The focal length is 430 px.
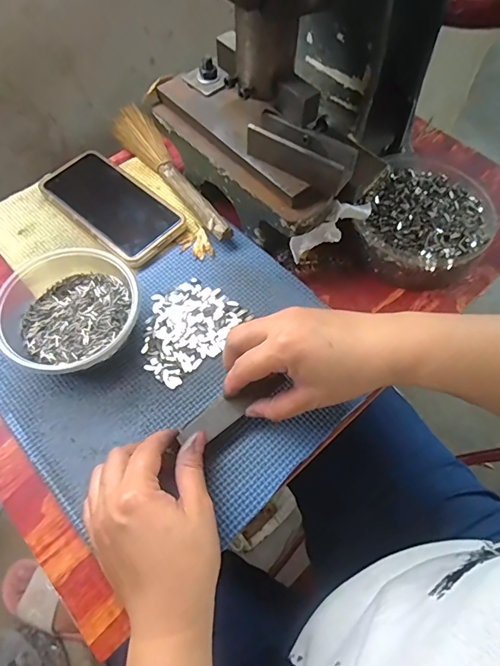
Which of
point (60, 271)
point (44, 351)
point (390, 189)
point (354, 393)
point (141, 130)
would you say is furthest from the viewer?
point (141, 130)

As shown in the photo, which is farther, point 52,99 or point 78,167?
point 52,99

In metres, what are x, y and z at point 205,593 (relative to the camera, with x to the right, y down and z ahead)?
(-0.027, 0.154, 0.257)

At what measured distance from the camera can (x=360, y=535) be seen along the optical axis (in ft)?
1.492

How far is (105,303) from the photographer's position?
1.217 ft

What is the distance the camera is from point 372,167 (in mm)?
409

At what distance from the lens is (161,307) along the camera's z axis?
0.399 meters

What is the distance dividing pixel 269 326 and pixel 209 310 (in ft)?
0.341

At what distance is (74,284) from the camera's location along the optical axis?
1.283 feet

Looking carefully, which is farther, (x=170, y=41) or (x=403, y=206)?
(x=170, y=41)

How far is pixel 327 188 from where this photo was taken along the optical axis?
1.186 feet

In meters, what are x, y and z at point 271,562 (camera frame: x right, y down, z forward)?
(0.049, 0.525, 0.992)

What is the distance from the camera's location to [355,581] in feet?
1.227

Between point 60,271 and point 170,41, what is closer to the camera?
point 60,271

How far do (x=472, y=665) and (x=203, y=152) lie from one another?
1.345 feet

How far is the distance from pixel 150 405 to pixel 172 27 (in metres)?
0.520

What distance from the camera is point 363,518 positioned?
45.6 centimetres

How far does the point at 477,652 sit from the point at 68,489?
27.6cm

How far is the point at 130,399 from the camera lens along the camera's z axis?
0.360 meters

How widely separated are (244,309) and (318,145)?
15.3cm

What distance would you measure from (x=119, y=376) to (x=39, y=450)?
0.083 m

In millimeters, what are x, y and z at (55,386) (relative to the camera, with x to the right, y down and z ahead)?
(-164, 45, 367)

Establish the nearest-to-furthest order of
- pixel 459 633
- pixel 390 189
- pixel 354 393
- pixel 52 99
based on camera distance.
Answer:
pixel 459 633 < pixel 354 393 < pixel 390 189 < pixel 52 99
